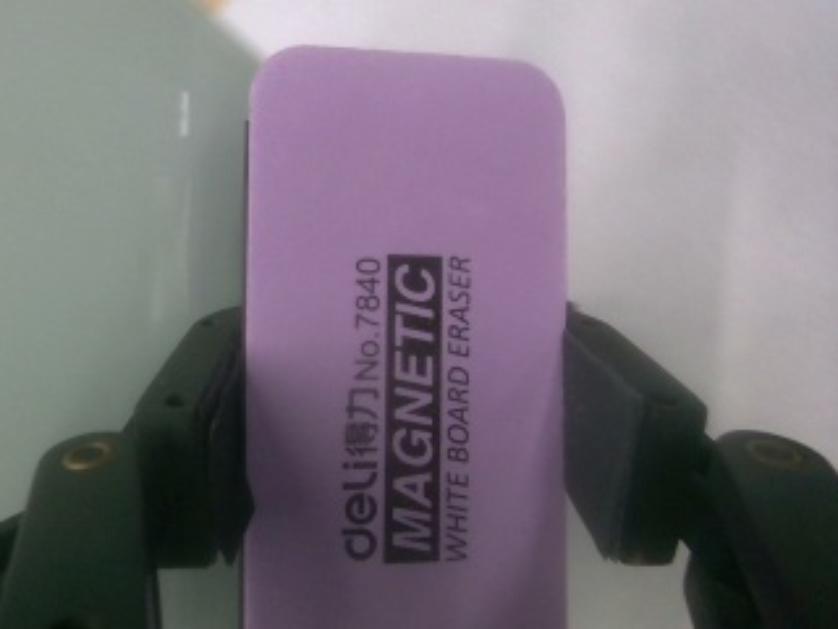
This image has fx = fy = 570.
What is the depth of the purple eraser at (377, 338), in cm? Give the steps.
Actual size ≈ 4.4 cm
Endpoints: (247, 338), (559, 338)
Apparent size = 559 − 247 = 312 px
Distance from the camera = focal length × actual size ÷ apparent size = 570 × 4.4 ÷ 312 = 8.0 cm
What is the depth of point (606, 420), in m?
0.07
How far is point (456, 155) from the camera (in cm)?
8.0
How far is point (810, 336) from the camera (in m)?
0.16
